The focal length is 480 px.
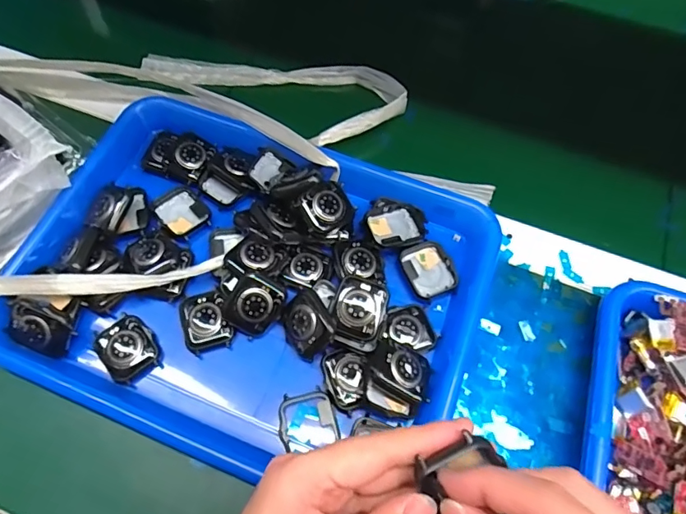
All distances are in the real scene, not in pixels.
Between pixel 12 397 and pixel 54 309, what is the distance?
83 mm

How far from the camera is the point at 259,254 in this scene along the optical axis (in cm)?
35.5

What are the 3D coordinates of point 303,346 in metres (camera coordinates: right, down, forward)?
(-0.028, 0.064, 0.340)

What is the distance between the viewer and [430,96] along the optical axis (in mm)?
1219

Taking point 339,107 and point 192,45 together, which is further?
point 192,45

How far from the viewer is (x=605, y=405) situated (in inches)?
12.65

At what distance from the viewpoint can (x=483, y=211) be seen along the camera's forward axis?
382 millimetres

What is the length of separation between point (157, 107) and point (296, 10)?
755 millimetres

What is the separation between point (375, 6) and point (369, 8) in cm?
1.5

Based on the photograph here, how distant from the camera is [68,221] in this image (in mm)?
377

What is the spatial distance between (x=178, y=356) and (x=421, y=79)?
3.388ft

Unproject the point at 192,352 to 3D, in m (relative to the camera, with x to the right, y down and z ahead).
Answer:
(-0.110, 0.070, 0.347)

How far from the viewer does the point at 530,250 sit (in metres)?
0.402

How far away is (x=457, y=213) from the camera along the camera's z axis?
391 millimetres

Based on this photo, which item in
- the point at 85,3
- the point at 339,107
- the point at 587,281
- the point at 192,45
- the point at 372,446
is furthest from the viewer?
the point at 192,45

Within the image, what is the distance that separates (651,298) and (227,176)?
334 mm

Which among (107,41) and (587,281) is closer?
(587,281)

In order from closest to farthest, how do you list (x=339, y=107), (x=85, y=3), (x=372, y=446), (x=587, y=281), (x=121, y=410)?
(x=372, y=446) < (x=121, y=410) < (x=587, y=281) < (x=339, y=107) < (x=85, y=3)

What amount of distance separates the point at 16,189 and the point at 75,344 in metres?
0.121

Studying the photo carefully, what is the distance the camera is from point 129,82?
0.463 m

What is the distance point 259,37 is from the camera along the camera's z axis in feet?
3.448

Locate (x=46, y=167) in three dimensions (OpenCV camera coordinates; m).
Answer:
(-0.224, -0.067, 0.353)

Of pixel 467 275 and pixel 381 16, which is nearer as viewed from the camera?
pixel 467 275
